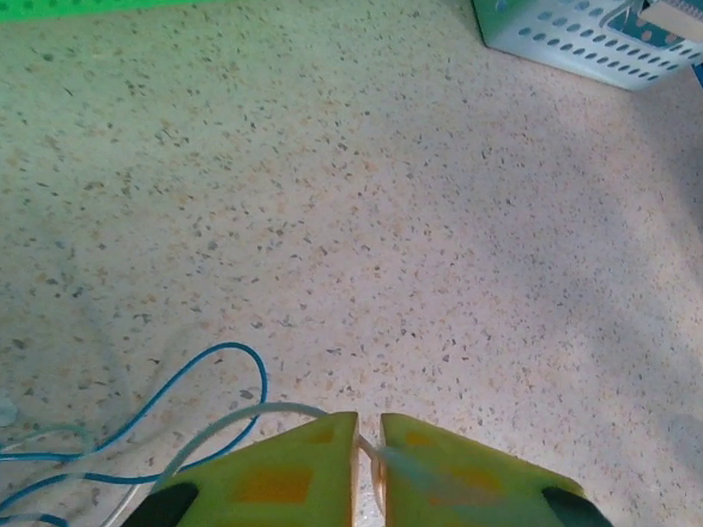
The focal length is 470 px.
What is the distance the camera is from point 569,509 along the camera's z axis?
58mm

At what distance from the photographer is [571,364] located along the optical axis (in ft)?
0.86

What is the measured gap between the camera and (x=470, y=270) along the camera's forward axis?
24.6 centimetres

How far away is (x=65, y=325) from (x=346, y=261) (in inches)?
4.32

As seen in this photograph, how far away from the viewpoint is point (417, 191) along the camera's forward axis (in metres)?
0.24

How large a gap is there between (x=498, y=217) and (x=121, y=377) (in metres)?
0.21

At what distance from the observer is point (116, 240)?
16.6 cm

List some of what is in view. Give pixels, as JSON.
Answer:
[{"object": "blue cable", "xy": [202, 357]}]

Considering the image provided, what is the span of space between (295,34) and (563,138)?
20.4cm

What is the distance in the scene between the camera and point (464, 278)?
242mm

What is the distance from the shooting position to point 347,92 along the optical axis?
0.785 ft

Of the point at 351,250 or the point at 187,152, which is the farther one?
the point at 351,250

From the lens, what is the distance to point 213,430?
0.16m

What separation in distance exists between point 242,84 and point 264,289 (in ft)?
0.31

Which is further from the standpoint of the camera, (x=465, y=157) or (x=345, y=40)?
(x=465, y=157)

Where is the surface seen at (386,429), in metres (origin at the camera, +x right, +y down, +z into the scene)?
(0.006, 0.029, 0.082)

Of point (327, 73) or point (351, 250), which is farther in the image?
point (327, 73)

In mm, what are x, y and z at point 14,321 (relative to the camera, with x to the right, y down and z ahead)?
(-104, 18, 145)
